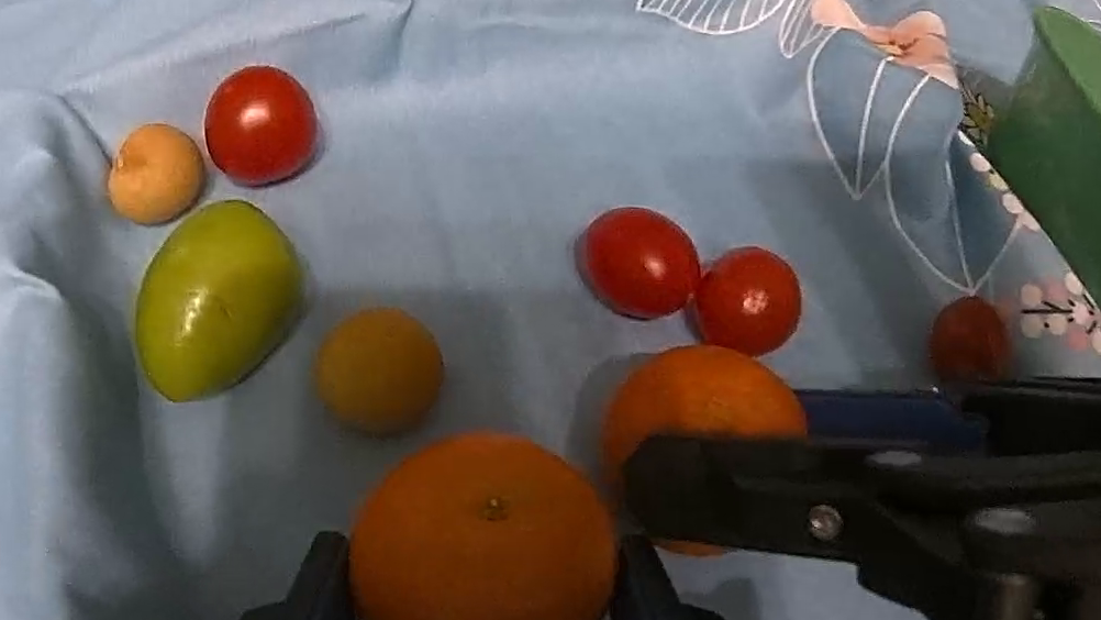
A grasp on the yellow-green fruit near (x=381, y=371) requires a jaw opening of about 26 millimeters.
Of the two, the green fruit near (x=217, y=301) and the blue flowered cloth near (x=58, y=564), the farther is the green fruit.
